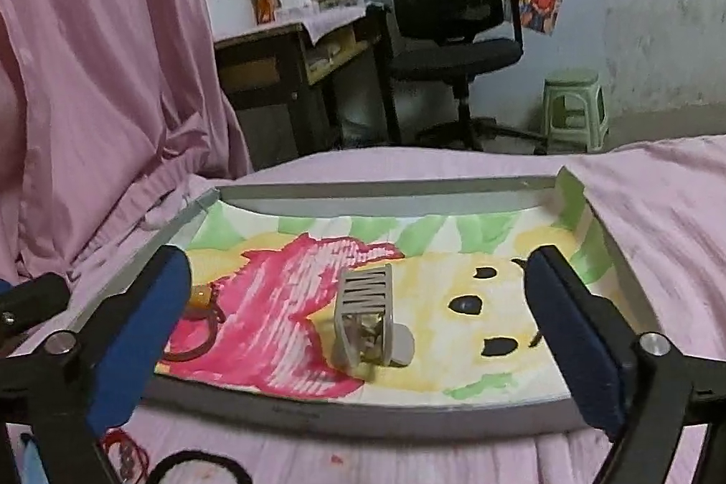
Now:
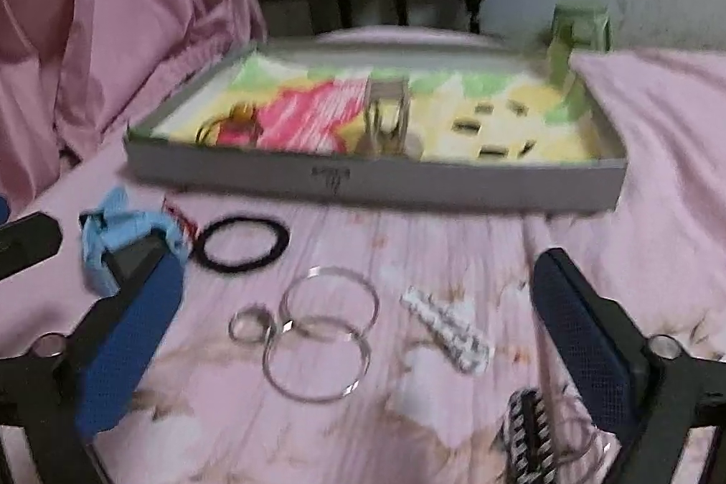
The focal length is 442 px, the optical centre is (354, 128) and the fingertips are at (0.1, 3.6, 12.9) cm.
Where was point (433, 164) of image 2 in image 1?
[430, 407]
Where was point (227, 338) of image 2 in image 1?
out of view
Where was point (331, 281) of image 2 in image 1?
out of view
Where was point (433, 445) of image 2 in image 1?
out of view
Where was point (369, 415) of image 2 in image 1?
out of view
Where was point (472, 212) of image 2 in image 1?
[474, 443]
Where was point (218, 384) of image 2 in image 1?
out of view
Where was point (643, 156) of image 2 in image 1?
[679, 317]
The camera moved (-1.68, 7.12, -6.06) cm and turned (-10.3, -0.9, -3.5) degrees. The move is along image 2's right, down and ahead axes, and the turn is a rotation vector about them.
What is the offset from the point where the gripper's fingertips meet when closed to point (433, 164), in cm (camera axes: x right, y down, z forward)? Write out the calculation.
Match in image 1: (430, 407)
Lens distortion: too large to triangulate
Estimated depth ~ 23.7 cm
Right of the camera = (x - centre x) * depth / focal length = (433 - 354) * 23.7 / 442 = 4.2 cm
Down from the camera = (y - centre y) * depth / focal length = (164 - 128) * 23.7 / 442 = 1.9 cm
Offset = (right, down, depth) - fingertips = (4.2, 1.9, 23.7) - (0.1, 3.6, 12.9) = (4.1, -1.7, 10.8) cm
Would the fingertips close on that exact spot? no
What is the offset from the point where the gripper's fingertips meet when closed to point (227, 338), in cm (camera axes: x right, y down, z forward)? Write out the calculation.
Match in image 1: out of view, so can't triangulate
Estimated depth ~ 16.7 cm
Right of the camera ~ -5.4 cm
Down from the camera ~ 8.9 cm
Offset = (right, down, depth) - fingertips = (-5.4, 8.9, 16.7) - (0.1, 3.6, 12.9) = (-5.5, 5.3, 3.8) cm
Would the fingertips close on that exact spot? no
